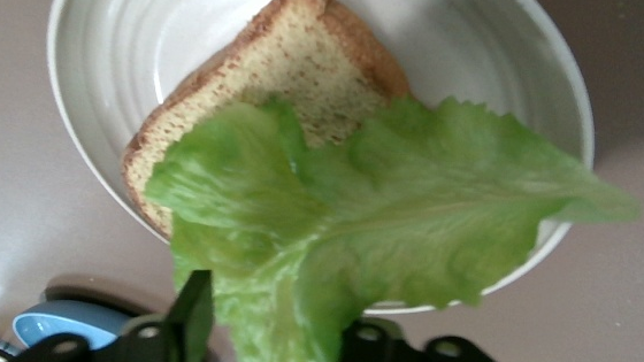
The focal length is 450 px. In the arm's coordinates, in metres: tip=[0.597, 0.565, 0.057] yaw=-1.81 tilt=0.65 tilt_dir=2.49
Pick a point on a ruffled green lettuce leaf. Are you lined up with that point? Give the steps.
Ruffled green lettuce leaf: pixel (391, 213)
Going straight down, the gripper lands at: (272, 297)
Gap right in the picture ≈ 0.036 m
Gap up in the picture ≈ 0.051 m
Picture right, in the arm's axes = (cos(yaw), sin(yaw)) = (cos(-1.81), sin(-1.81)) = (-0.237, -0.972)
Picture up, in the arm's axes = (-sin(yaw), cos(yaw)) = (0.972, -0.237)
Move = gap right × picture right + gap up × picture up = 0.036 × (-0.237, -0.972) + 0.051 × (0.972, -0.237) = (0.041, -0.047) m
Goal = tip + move = (0.597, 0.565) + (0.041, -0.047) = (0.638, 0.518) m
Distance to move = √(0.041² + (-0.047)²) = 0.062 m
Lined up (within 0.02 m)? 0.062 ≥ 0.02, so no
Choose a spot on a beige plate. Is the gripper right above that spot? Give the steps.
Beige plate: pixel (161, 7)
Going straight down, the gripper lands at: (272, 297)
Gap right in the picture ≈ -0.057 m
Gap up in the picture ≈ 0.083 m
Picture right, in the arm's axes = (cos(yaw), sin(yaw)) = (cos(-1.81), sin(-1.81)) = (-0.237, -0.972)
Picture up, in the arm's axes = (-sin(yaw), cos(yaw)) = (0.972, -0.237)
Move = gap right × picture right + gap up × picture up = -0.057 × (-0.237, -0.972) + 0.083 × (0.972, -0.237) = (0.094, 0.036) m
Goal = tip + move = (0.597, 0.565) + (0.094, 0.036) = (0.691, 0.601) m
Distance to move = √(0.094² + 0.036²) = 0.101 m
Lined up (within 0.02 m)? 0.101 ≥ 0.02, so no
